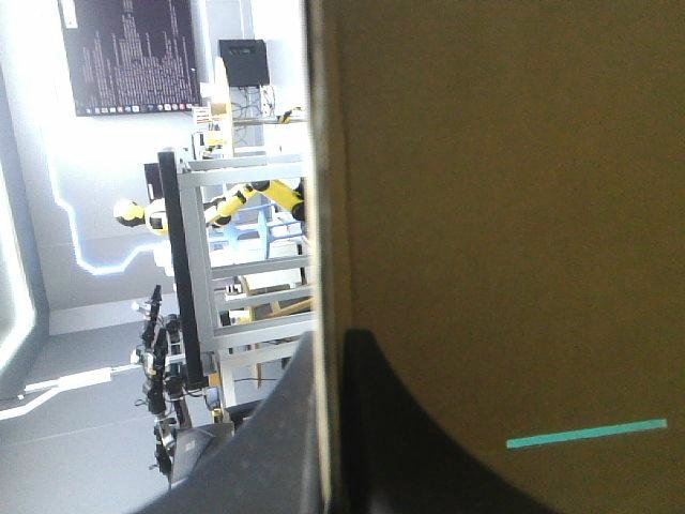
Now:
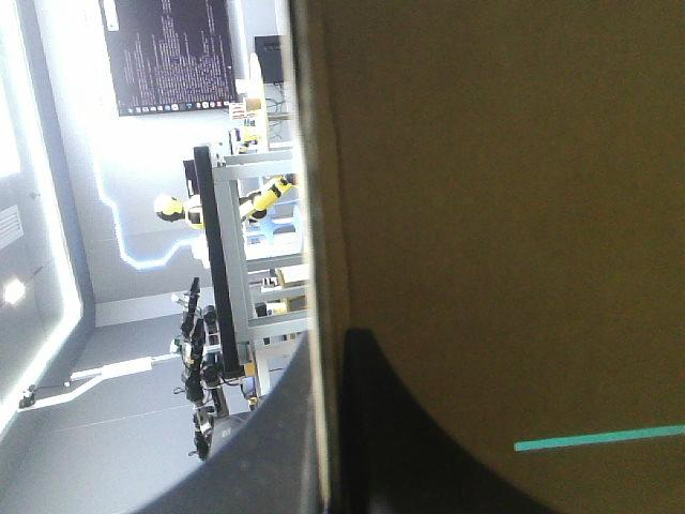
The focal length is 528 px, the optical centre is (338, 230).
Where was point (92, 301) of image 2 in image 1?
[46, 309]
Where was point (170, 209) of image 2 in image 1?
[130, 214]
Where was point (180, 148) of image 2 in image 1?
[140, 151]
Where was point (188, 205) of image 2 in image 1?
[150, 210]
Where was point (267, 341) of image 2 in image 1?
[231, 350]
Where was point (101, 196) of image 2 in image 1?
[56, 199]
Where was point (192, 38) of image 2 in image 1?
[154, 38]
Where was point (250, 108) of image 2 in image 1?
[215, 112]
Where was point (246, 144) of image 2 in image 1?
[210, 148]
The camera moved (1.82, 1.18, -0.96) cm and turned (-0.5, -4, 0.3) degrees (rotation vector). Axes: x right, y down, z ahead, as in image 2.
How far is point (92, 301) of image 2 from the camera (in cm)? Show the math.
In image 1: (46, 309)
Lens distortion: small
Without the rotation = (46, 309) rotated by (0.5, 4, -0.3) degrees = (93, 303)
Shift in y = 303 - 301 = 2 px, too small to triangulate
Estimated depth ≈ 505.9 cm
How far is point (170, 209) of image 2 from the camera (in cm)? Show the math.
In image 1: (130, 214)
Lens distortion: small
Without the rotation = (130, 214) rotated by (0.5, 4, -0.3) degrees = (171, 211)
Shift in y = 211 - 209 = 2 px, too small to triangulate
Estimated depth ≈ 332.5 cm
